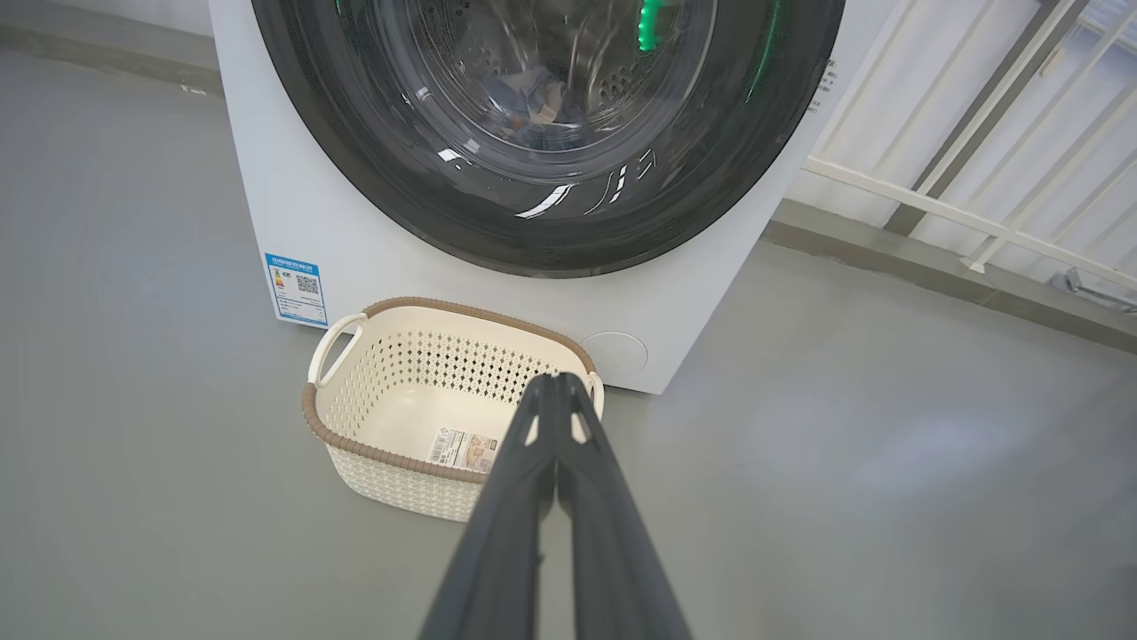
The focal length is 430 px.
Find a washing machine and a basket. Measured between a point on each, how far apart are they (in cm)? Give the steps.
Washing machine: at (522, 158), depth ~ 43.9 cm
Basket: at (412, 398), depth ~ 56.0 cm
Difference across the image ~ 31.1 cm
Depth difference = 56.0 - 43.9 = 12.1 cm
Total distance = sqrt(difference across the image**2 + depth difference**2) = sqrt(31.1**2 + 12.1**2) = 33.4 cm
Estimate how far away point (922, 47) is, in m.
1.030
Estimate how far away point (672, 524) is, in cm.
50.9
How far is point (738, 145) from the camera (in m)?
0.368
